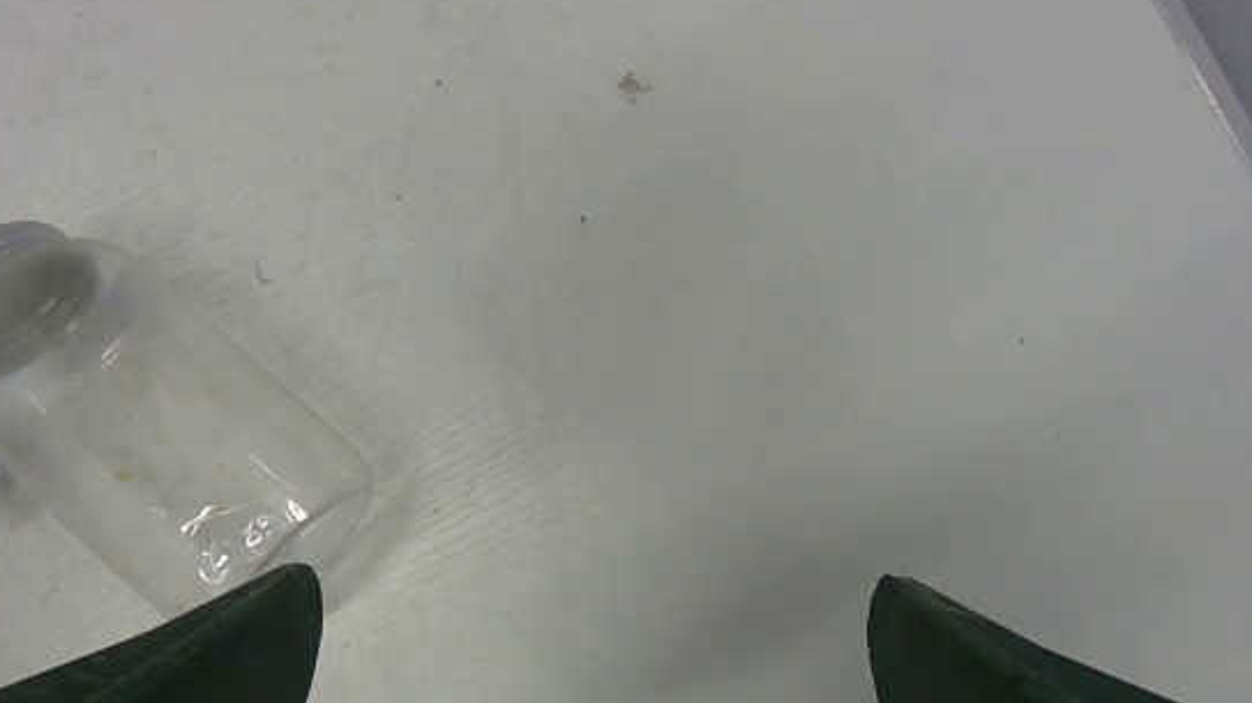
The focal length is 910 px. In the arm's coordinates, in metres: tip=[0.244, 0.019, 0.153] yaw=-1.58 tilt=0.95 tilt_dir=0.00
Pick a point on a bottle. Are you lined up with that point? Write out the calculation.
Bottle: pixel (199, 480)
Going straight down, the gripper lands at: (604, 572)
Error right in the image ≈ -0.134 m
Error up in the image ≈ 0.029 m
Image right, in the arm's axes = (cos(yaw), sin(yaw)) = (cos(-1.58), sin(-1.58)) = (-0.009, -1.000)
Image up, in the arm's axes = (-sin(yaw), cos(yaw)) = (1.000, -0.009)
Move = error right × image right + error up × image up = -0.134 × (-0.009, -1.000) + 0.029 × (1.000, -0.009) = (0.030, 0.134) m
Goal = tip + move = (0.244, 0.019) + (0.030, 0.134) = (0.274, 0.153) m
Length of the move = √(0.030² + 0.134²) = 0.137 m
Lined up (within 0.02 m)? 0.137 ≥ 0.02, so no
